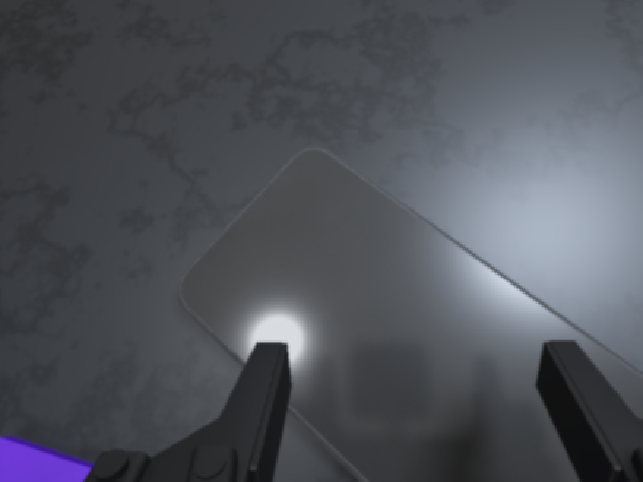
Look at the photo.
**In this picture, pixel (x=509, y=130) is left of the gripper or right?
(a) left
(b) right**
(b)

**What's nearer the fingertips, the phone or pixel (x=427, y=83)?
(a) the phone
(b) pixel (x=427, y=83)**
(a)

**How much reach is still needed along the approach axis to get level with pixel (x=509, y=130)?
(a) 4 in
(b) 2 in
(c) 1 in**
(a)

